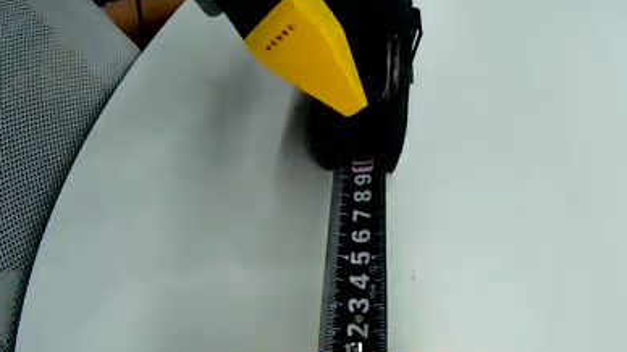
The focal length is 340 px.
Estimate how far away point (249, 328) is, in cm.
13.4
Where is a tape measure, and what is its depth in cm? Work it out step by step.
Pixel: (356, 247)
Edges: (325, 272), (385, 272)
Apparent span = 385 - 325 = 60 px
Physical span: about 2.3 cm
Depth = focal length * physical span / apparent span = 340 * 2.3 / 60 = 13.0 cm
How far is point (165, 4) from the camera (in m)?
0.669
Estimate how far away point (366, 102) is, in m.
0.126
